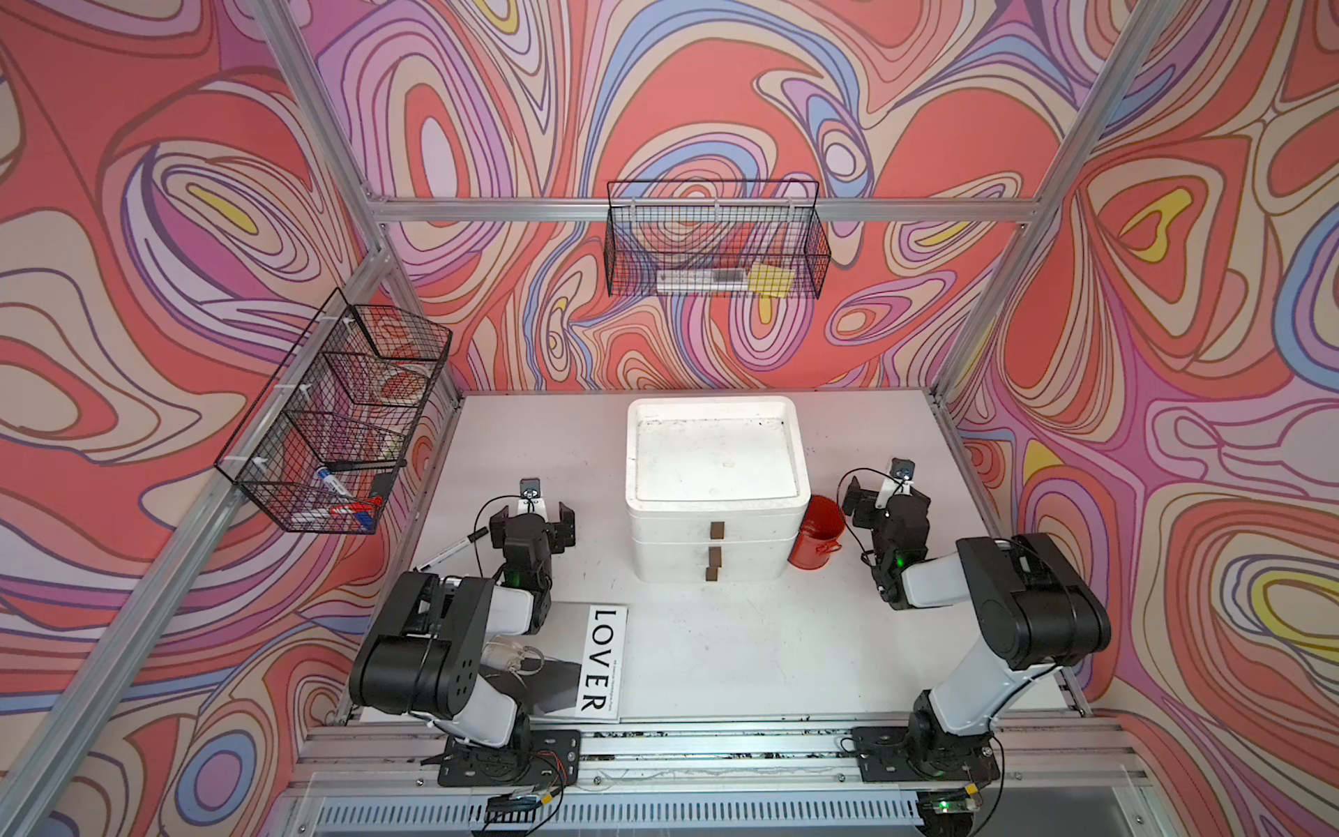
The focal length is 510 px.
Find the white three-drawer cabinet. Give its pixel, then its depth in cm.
(717, 488), 76.9 cm
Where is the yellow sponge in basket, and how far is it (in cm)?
(768, 279), 92.6 cm
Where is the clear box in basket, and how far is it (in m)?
(706, 280), 0.828 m
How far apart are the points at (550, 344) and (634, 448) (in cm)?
49.4
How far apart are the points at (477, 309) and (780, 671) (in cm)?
92.1
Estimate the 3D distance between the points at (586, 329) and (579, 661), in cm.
68.3
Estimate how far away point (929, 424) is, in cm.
118.4
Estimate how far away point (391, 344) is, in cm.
99.6
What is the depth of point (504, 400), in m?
1.235
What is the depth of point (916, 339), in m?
1.163
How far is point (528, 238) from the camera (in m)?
0.976
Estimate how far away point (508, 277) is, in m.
1.038
